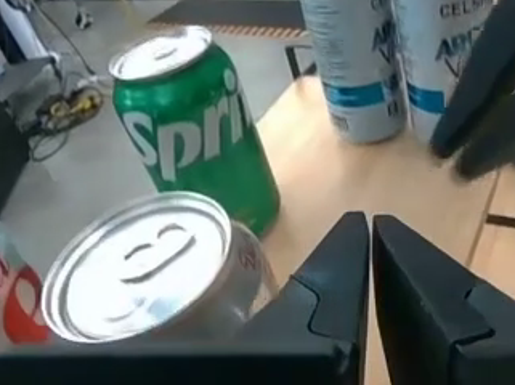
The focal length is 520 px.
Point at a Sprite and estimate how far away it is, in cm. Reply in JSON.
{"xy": [180, 101], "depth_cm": 24.8}
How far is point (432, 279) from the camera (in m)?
0.074
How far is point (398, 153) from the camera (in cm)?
35.3
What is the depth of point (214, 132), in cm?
26.1
